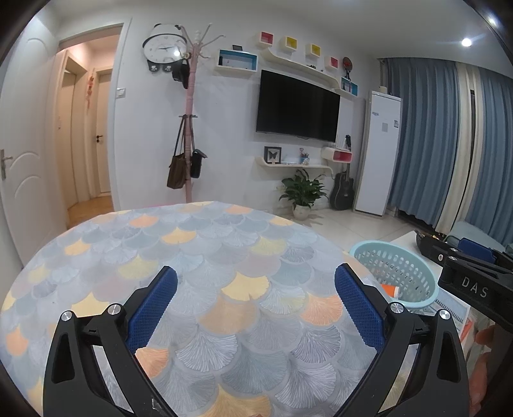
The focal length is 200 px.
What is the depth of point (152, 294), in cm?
7.6
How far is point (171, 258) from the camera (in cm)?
25.4
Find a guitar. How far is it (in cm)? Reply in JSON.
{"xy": [342, 193], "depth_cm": 247.2}
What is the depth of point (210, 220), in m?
0.362
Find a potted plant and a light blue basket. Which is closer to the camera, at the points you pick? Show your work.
Potted plant: pixel (301, 190), depth: about 200.2 cm
Light blue basket: pixel (392, 265), depth: about 47.3 cm
Comparison: 47.3 < 200.2
Closer to the camera: light blue basket
